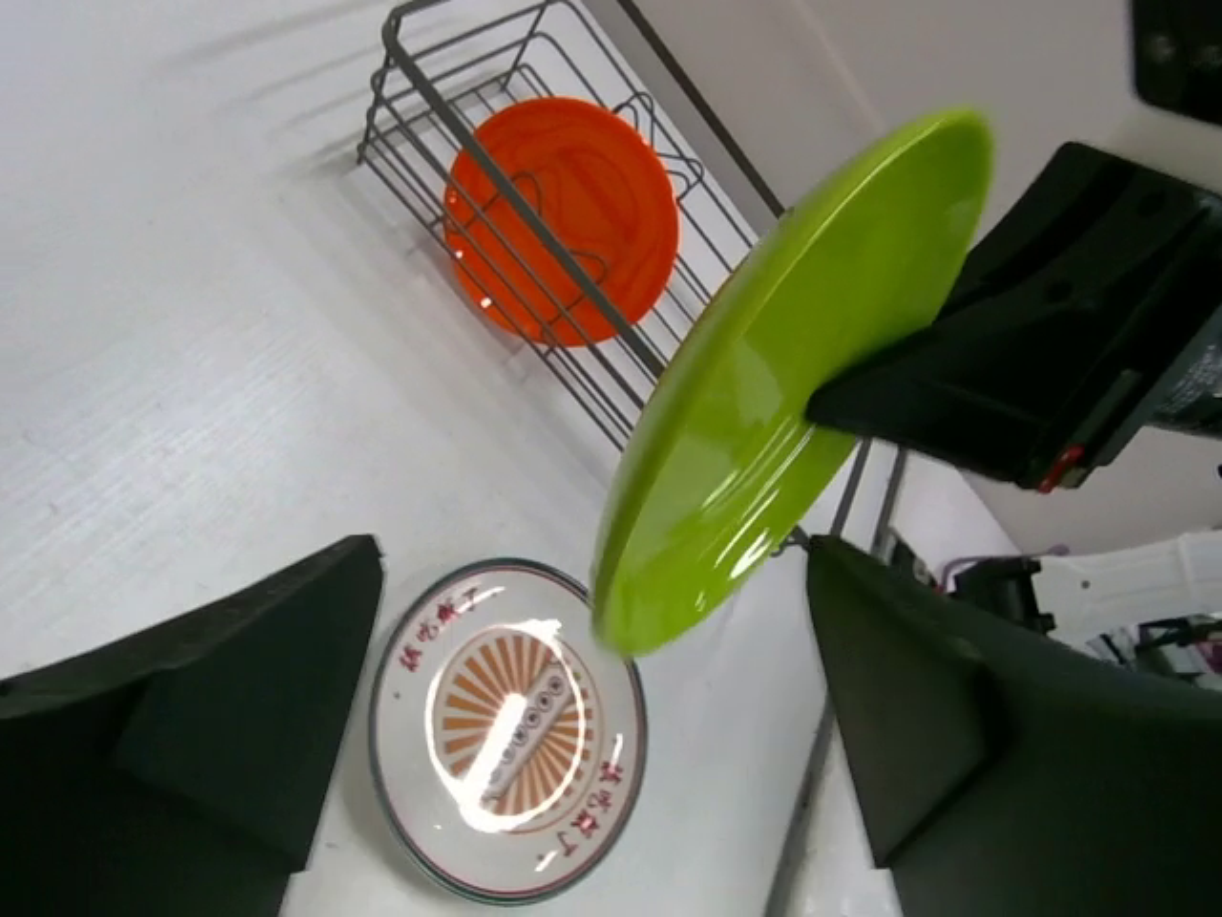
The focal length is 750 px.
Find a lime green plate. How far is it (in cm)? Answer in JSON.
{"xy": [722, 469], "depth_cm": 20.3}
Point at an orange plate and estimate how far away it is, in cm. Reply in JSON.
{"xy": [579, 163], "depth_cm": 44.5}
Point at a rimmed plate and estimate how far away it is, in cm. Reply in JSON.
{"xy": [506, 725], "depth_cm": 41.3}
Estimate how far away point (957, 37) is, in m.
0.65
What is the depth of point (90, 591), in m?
0.31
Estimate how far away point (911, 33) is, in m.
0.67
